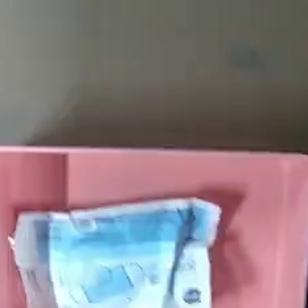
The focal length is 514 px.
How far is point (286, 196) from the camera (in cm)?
54.2
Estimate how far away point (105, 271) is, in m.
0.570
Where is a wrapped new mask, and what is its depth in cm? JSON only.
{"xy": [120, 266], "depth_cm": 56.5}
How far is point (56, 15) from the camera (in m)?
0.536
